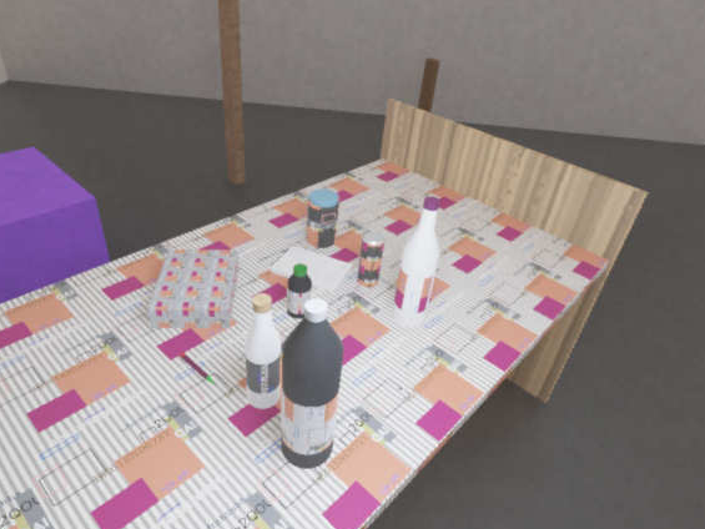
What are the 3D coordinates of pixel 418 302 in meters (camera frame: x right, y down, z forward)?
(0.142, 0.082, 1.072)

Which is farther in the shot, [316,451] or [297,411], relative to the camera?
[316,451]

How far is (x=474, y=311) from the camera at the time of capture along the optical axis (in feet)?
3.865

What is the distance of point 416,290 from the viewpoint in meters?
1.051

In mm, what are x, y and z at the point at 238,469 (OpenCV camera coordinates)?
(-182, 328, 803)

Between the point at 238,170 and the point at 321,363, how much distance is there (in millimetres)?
2323

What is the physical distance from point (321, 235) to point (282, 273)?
0.518 feet

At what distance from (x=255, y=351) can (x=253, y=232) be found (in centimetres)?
60.2

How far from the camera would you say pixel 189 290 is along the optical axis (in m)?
1.062

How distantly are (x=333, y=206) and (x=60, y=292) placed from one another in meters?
0.653

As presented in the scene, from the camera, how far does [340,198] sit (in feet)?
5.136

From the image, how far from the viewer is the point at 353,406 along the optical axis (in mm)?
924

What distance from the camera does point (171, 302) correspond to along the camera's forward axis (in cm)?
102.6

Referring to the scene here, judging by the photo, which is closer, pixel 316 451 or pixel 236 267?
pixel 316 451

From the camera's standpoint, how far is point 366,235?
115.5 cm

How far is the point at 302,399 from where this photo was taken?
0.716 m

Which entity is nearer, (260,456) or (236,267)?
(260,456)
